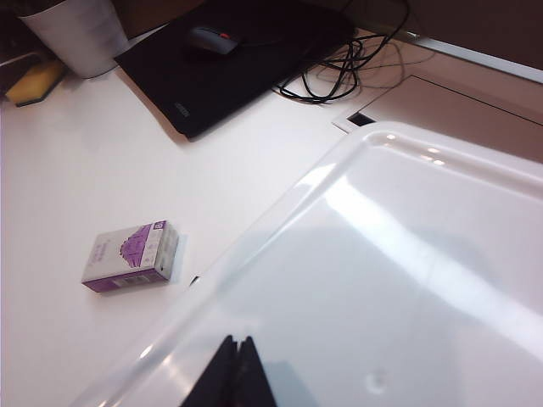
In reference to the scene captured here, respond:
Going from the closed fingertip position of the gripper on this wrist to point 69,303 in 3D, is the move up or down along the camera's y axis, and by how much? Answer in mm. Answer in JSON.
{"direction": "down", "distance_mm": 59}

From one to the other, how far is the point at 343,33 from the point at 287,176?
0.252 m

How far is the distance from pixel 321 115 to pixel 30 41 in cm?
69.6

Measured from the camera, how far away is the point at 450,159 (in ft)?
1.085

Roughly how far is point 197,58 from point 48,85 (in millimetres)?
364

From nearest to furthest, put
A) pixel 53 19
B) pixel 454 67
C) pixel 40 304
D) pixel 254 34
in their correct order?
pixel 40 304 < pixel 454 67 < pixel 254 34 < pixel 53 19

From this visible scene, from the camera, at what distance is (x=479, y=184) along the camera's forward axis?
1.014 ft

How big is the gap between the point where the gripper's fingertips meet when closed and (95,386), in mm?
249

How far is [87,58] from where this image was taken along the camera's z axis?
704 millimetres

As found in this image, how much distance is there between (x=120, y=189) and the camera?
0.466 metres

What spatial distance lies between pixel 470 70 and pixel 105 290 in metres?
0.430

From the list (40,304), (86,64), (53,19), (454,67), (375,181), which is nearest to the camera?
(375,181)

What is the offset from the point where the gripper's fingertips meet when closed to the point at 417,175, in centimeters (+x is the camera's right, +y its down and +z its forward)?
(13.1, -6.1, 23.9)

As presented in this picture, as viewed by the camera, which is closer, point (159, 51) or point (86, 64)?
point (159, 51)

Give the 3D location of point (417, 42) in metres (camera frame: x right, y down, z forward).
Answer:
(0.172, -0.195, 0.474)

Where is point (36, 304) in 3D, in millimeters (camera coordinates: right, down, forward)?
(-236, 101, 380)

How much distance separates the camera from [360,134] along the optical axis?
15.14 inches

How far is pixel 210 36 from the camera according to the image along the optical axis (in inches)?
22.19

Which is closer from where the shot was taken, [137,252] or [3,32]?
[137,252]

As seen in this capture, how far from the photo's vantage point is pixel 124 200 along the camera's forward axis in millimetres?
449

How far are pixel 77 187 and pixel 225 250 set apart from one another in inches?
10.30

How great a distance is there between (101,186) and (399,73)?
0.385 metres

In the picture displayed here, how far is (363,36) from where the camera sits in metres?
0.517

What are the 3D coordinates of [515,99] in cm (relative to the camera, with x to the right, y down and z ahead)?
(22.6, -9.7, 36.6)

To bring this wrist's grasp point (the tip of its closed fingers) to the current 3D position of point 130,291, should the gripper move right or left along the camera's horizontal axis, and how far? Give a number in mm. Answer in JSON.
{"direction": "left", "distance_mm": 125}

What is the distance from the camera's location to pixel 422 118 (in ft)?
1.270

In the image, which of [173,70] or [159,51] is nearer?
[173,70]
